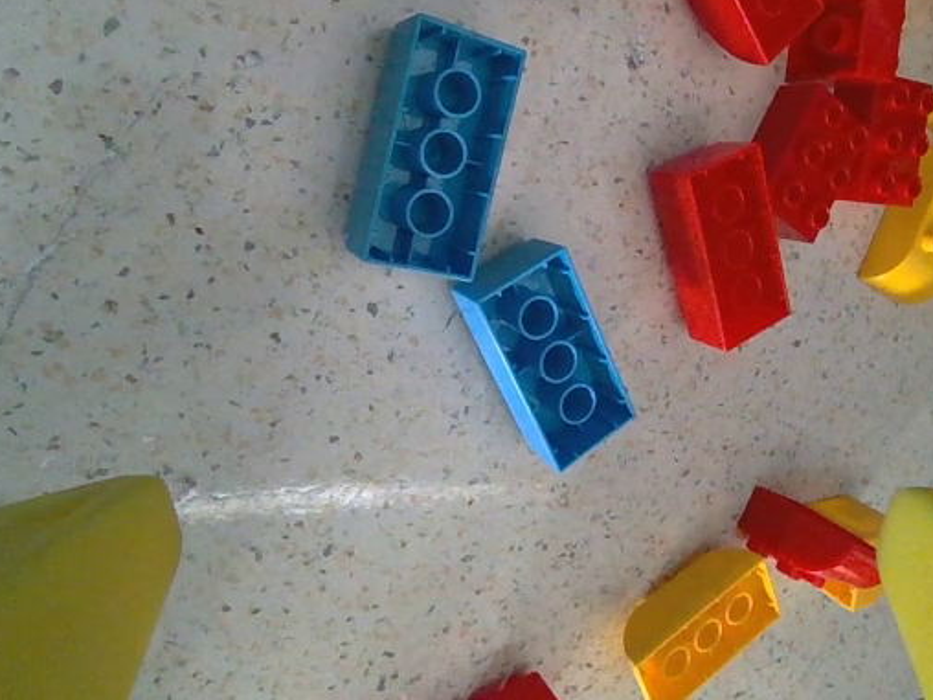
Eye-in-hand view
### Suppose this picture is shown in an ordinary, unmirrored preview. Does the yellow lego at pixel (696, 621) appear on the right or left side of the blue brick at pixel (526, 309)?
right

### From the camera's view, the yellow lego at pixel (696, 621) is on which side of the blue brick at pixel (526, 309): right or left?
right

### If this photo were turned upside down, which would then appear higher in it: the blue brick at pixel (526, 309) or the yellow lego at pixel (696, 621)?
the yellow lego

